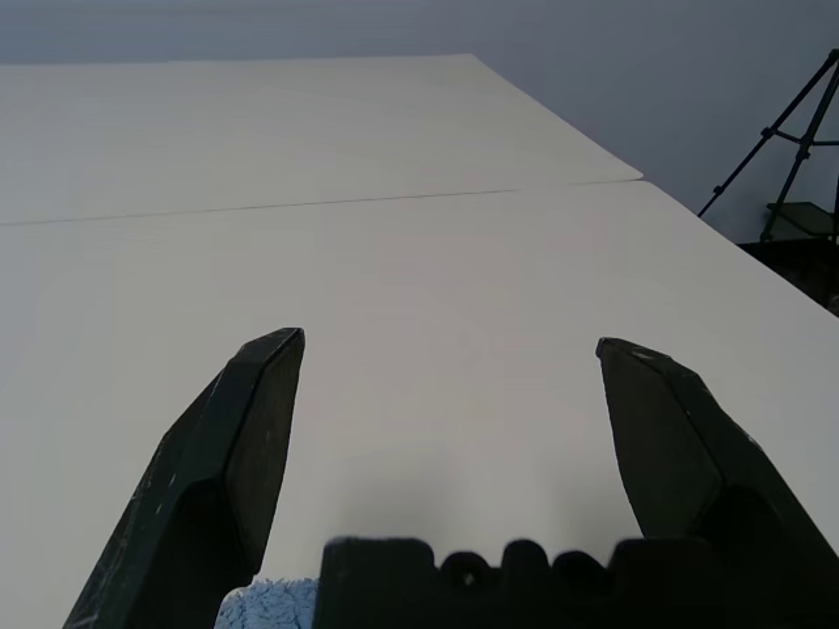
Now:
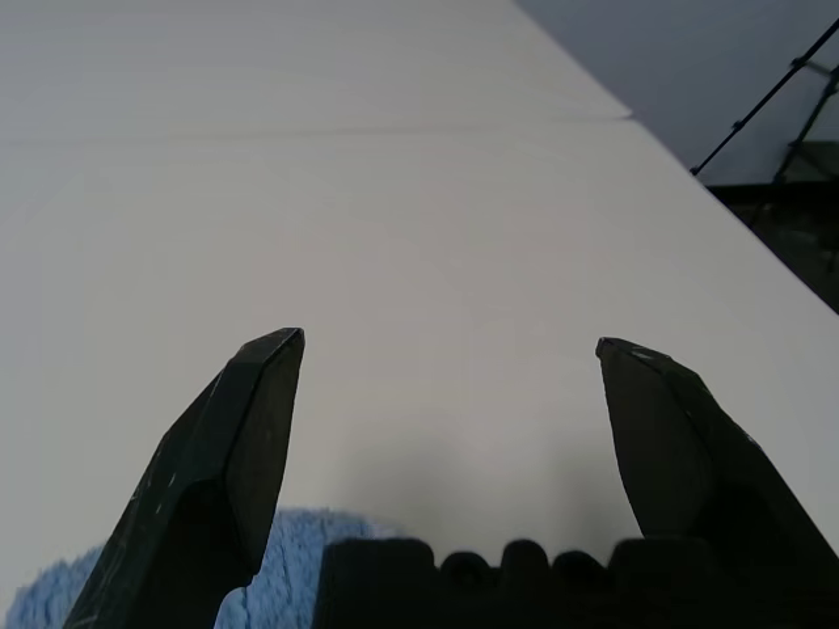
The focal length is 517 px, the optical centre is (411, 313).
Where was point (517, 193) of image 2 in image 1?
[539, 249]
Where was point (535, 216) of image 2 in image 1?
[560, 270]
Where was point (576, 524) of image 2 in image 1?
hidden
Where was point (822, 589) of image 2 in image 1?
on the gripper
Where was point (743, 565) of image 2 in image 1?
on the gripper
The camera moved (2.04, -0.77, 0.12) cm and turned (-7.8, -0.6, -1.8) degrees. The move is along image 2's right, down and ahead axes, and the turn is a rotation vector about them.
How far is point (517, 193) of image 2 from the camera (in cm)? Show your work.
Match in image 1: (539, 249)
Lens distortion: small
Corrected for the turn = (539, 249) rotated by (7.8, 0.6, 1.8) degrees = (551, 180)
Disparity in x = 551 - 517 = 34 px
Pixels from centre = 551 - 411 = 140 px
Depth = (focal length * move right - pixels from centre * move ahead) / disparity = (517 * 2.04 - 140 * 0.12) / 34 = (1054.68 - 16.8) / 34 = 1037.88 / 34 = 30.5 cm
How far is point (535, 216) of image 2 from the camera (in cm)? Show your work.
Match in image 1: (560, 270)
Lens distortion: small
Corrected for the turn = (560, 270) rotated by (7.8, 0.6, 1.8) degrees = (571, 203)
Disparity in x = 571 - 535 = 36 px
Pixels from centre = 571 - 411 = 160 px
Depth = (focal length * move right - pixels from centre * move ahead) / disparity = (517 * 2.04 - 160 * 0.12) / 36 = (1054.68 - 19.2) / 36 = 1035.48 / 36 = 28.8 cm
